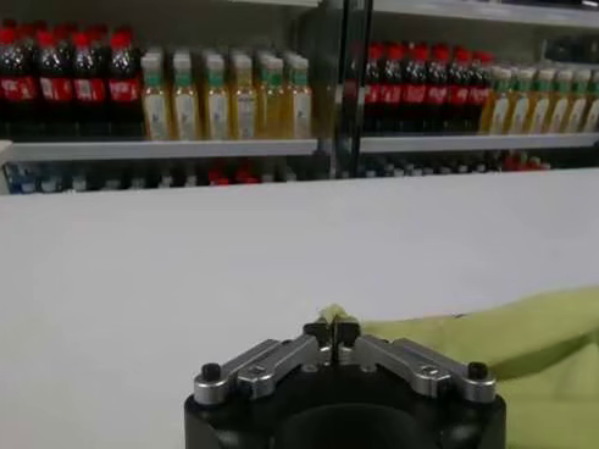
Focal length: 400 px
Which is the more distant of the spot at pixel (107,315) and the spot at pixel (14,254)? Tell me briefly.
Looks like the spot at pixel (14,254).

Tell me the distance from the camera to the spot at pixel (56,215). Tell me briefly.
Approximately 44.8 cm.

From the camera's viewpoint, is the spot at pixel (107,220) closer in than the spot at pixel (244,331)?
No

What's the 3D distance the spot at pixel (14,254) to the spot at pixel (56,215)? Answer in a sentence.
It's about 8.3 cm.

